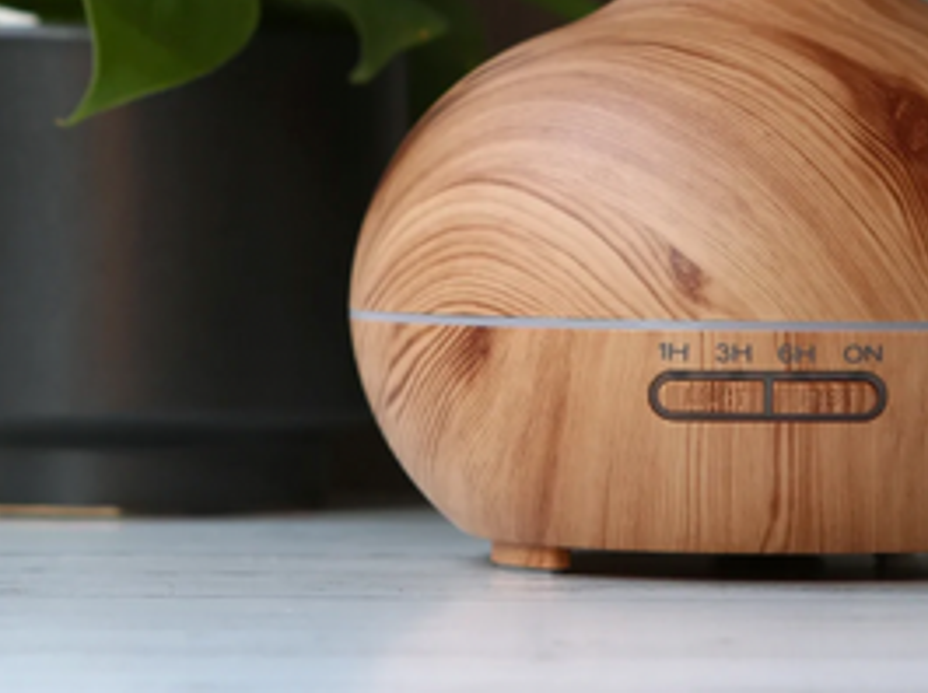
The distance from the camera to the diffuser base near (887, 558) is 76.4 centimetres.
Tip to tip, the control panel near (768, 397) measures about 4.5 centimetres.
